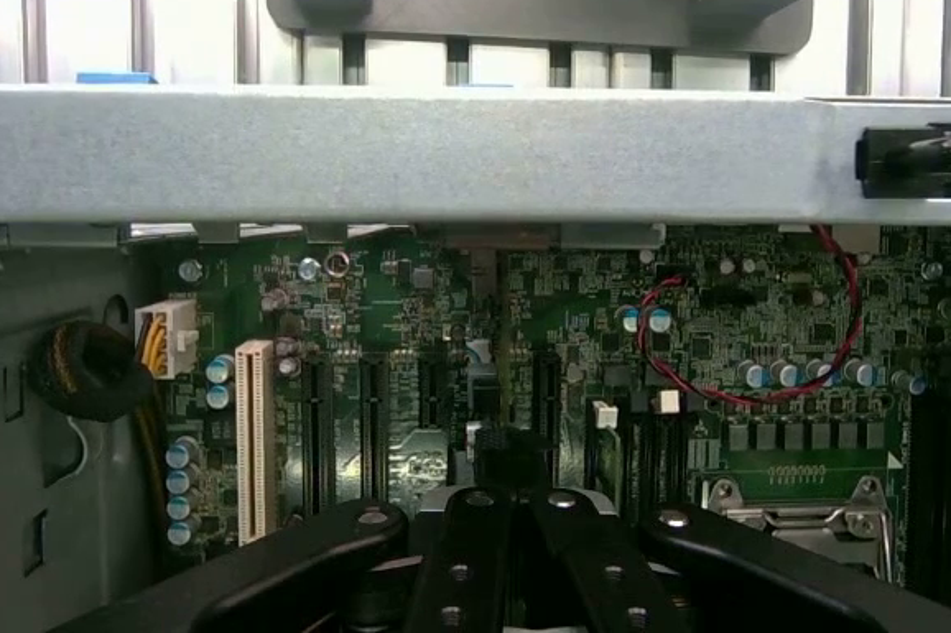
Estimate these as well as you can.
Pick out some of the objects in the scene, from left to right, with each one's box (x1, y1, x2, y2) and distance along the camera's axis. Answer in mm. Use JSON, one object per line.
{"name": "black cable bundle", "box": [28, 321, 155, 423], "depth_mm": 172}
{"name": "red wire", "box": [637, 225, 862, 406], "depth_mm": 209}

